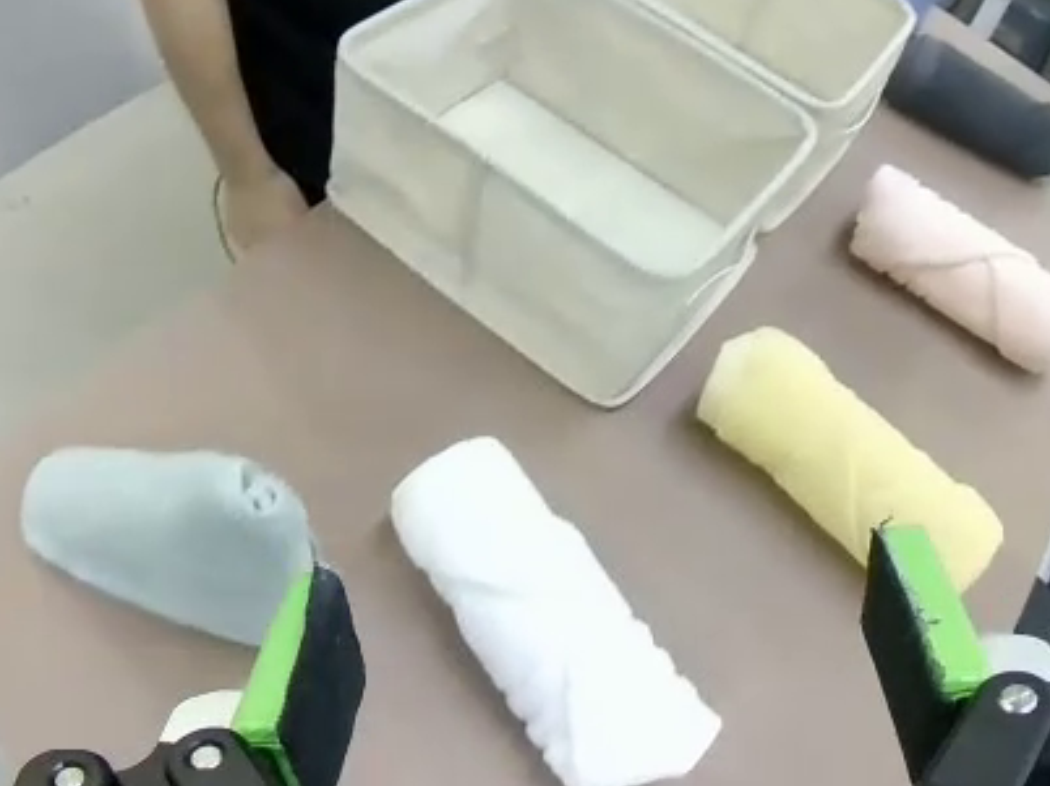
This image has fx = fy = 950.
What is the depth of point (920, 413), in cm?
68.1
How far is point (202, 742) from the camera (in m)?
0.092
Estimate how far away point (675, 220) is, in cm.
74.8
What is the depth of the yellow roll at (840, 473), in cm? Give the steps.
Real size ≈ 7.8 cm
Edge pixels: (807, 513), (885, 421)
Apparent size = √((885 - 807)² + (513 - 421)²) = 121 px
Depth = focal length × real size / apparent size = 950 × 7.8 / 121 = 61.2 cm
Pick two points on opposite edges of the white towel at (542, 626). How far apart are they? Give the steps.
Real size ≈ 8.0 cm
Edge pixels: (486, 669), (608, 578)
Apparent size = √((608 - 486)² + (669 - 578)²) = 152 px
